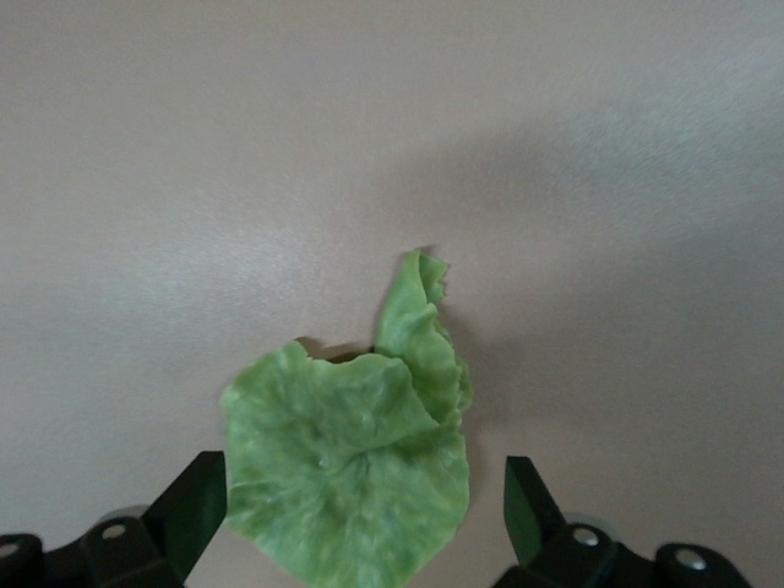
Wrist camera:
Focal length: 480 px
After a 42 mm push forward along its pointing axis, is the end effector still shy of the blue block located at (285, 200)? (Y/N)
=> The camera can't see the blue block from here.
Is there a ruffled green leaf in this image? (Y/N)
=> Y.
